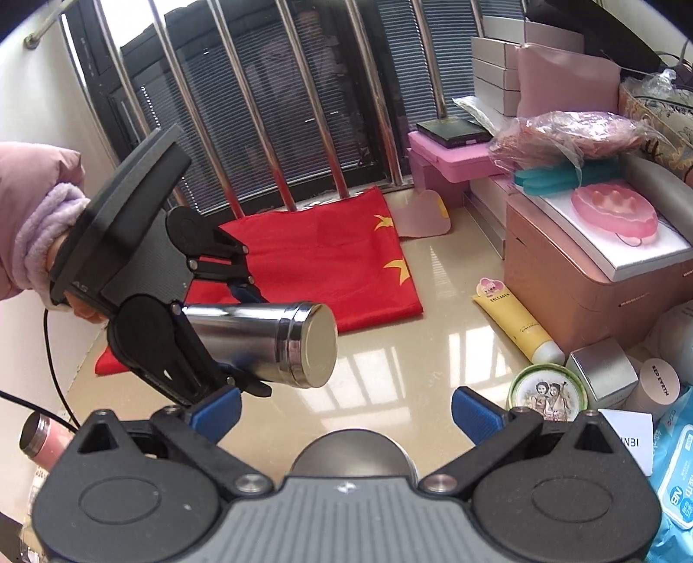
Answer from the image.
In this picture, how far from the camera is point <539, 208> in centimetres? Leave out the unit.
=> 29.3
Could you estimate how far the beige table seen at <390, 368> is from the camera in centimetres? Leave out the unit. (Use null if it's out of view.)
=> 35.8
Distance from camera to the round green tin: does it exceed 10 cm? (Use null if it's out of view.)
=> yes
What's the camera's distance to point <276, 338> in centimetres? Leave out the unit.
=> 20.5
What distance is the yellow tube from the camera at in centimetres? Leave out the unit. (Use null if it's out of view.)
=> 32.2
Where in the image can you see a plain stainless steel cup? (Use null if it's out of view.)
=> <277, 342>
